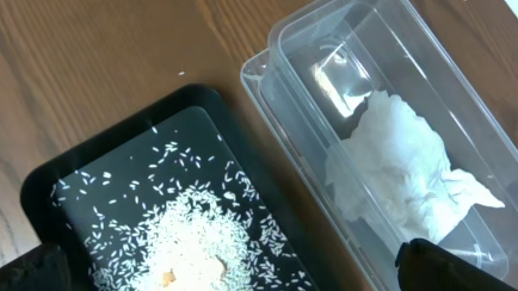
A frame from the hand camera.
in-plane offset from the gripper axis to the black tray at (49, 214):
left 16.1 centimeters; down 15.1 centimeters
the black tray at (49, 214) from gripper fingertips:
30.0 centimeters
